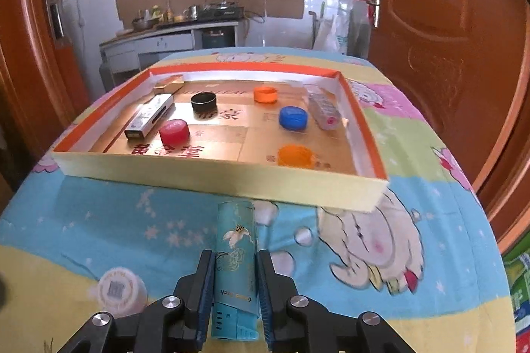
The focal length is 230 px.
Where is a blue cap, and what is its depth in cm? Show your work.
Position in the image: (293, 117)
Edges: (278, 116), (307, 119)
Size in the image = √((307 - 278)² + (119 - 116)²) = 29 px
Physical size ≈ 2.9 cm
Distance = focal length × physical size / size in the image = 230 × 2.9 / 29 = 23.0 cm
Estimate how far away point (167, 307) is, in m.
0.07
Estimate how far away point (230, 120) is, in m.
0.24
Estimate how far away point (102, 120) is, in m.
0.25
